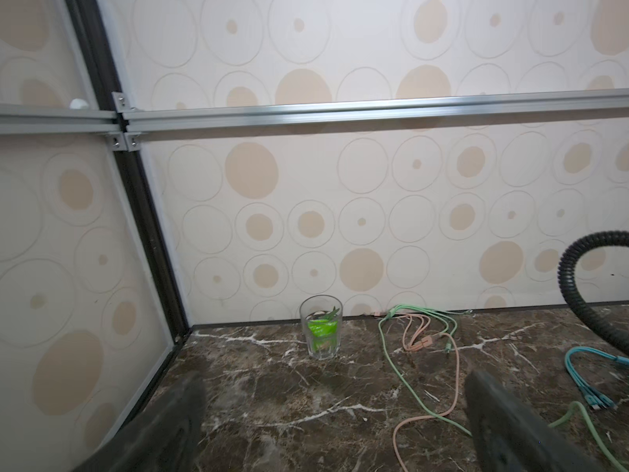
Nearer to camera: pixel (512, 281), or pixel (113, 15)?
Answer:
pixel (113, 15)
In this picture, how far from the camera is pixel (555, 174)? [inches]
Answer:
20.5 inches
please estimate depth for pixel (589, 173)
[inches]
Answer:
20.3 inches
